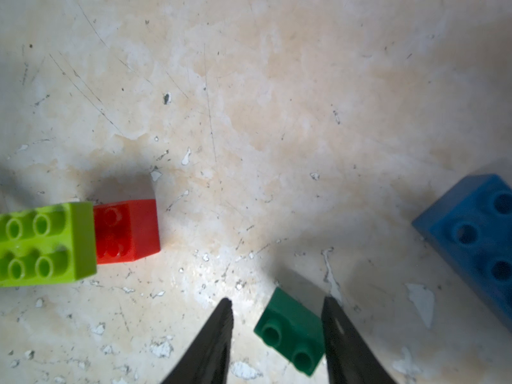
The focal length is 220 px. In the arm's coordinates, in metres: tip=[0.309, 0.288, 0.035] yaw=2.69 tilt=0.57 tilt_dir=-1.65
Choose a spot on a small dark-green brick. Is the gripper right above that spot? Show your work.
Small dark-green brick: at (289, 336)
Where the gripper would land: (275, 303)
Gap right in the image ≈ 0.008 m
Gap up in the image ≈ -0.012 m
Image right, in the arm's axes = (cos(yaw), sin(yaw)) = (cos(2.69), sin(2.69)) = (-0.900, 0.436)
Image up, in the arm's axes = (-sin(yaw), cos(yaw)) = (-0.436, -0.900)
Move = gap right × image right + gap up × image up = 0.008 × (-0.900, 0.436) + (-0.012) × (-0.436, -0.900) = (-0.002, 0.014) m
Target = tip + move = (0.309, 0.288) + (-0.002, 0.014) = (0.307, 0.302) m
Distance to move = √((-0.002)² + 0.014²) = 0.014 m
Lined up (within 0.02 m)? 0.014 < 0.02, so yes
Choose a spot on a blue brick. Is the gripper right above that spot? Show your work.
Blue brick: at (502, 252)
Where the gripper would land: (275, 303)
Gap right in the image ≈ 0.088 m
Gap up in the image ≈ 0.027 m
Image right, in the arm's axes = (cos(yaw), sin(yaw)) = (cos(2.69), sin(2.69)) = (-0.900, 0.436)
Image up, in the arm's axes = (-sin(yaw), cos(yaw)) = (-0.436, -0.900)
Move = gap right × image right + gap up × image up = 0.088 × (-0.900, 0.436) + 0.027 × (-0.436, -0.900) = (-0.091, 0.014) m
Target = tip + move = (0.309, 0.288) + (-0.091, 0.014) = (0.218, 0.302) m
Distance to move = √((-0.091)² + 0.014²) = 0.092 m
Lined up (within 0.02 m)? 0.092 ≥ 0.02, so no
